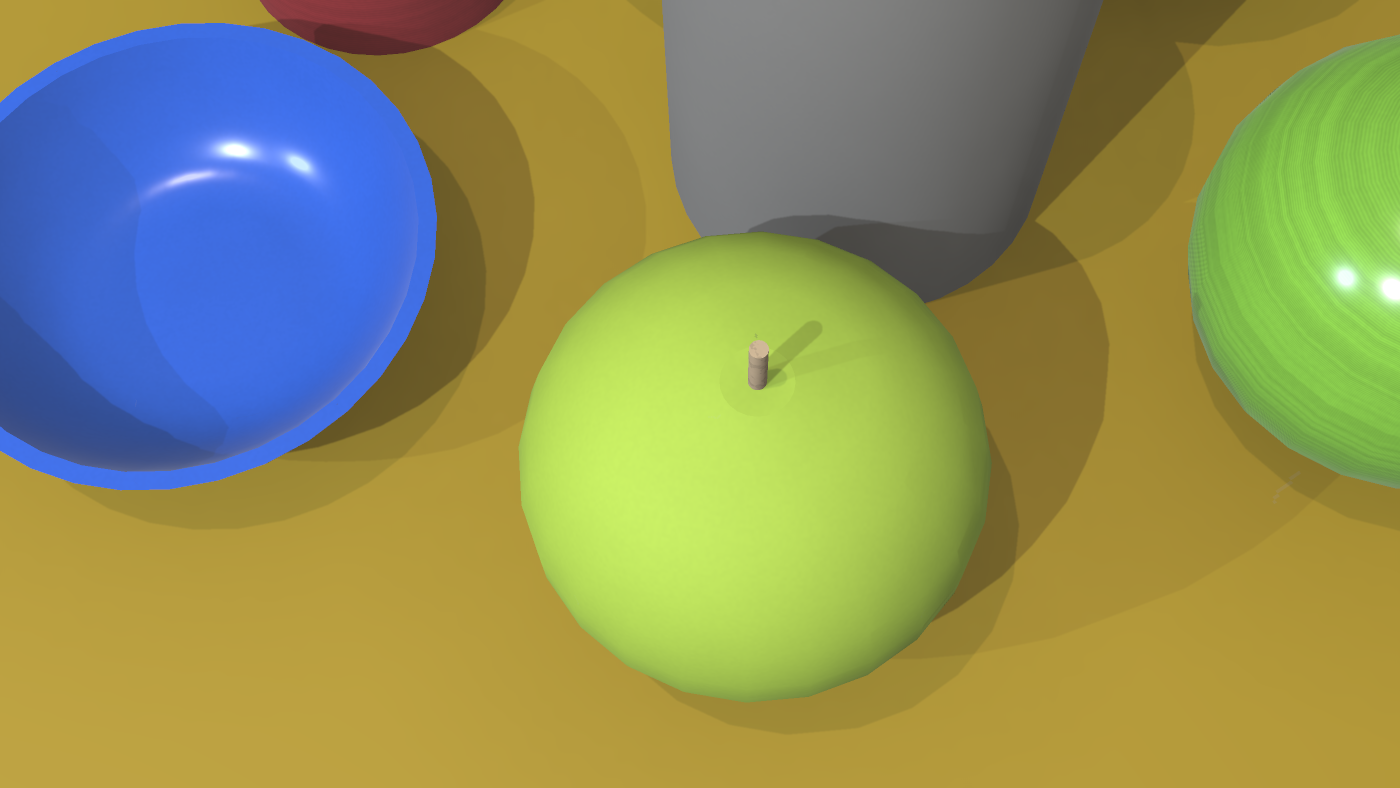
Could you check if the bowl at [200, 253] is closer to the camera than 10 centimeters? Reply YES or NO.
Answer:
NO
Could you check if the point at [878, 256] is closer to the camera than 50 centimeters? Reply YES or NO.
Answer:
YES
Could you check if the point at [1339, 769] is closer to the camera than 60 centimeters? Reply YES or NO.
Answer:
YES
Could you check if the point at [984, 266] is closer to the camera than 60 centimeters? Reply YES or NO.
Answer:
YES
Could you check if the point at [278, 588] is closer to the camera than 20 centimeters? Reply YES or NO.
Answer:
NO
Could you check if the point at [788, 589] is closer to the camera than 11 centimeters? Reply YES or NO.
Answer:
NO
